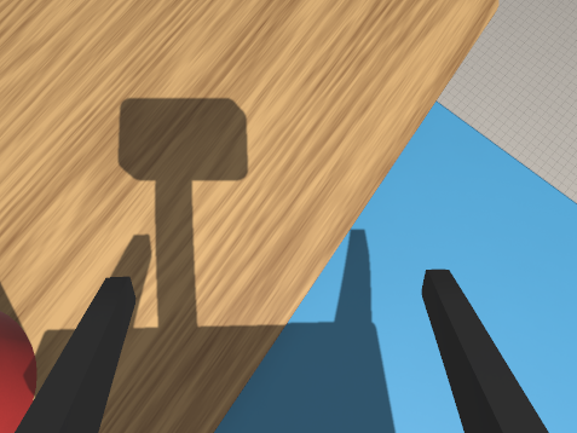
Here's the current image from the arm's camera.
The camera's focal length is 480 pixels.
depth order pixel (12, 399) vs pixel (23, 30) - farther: Pixel (23, 30).
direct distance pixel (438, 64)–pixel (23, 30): 8.8 inches.
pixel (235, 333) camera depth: 8.4 inches.
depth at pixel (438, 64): 10.2 inches.
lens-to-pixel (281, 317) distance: 8.5 inches.
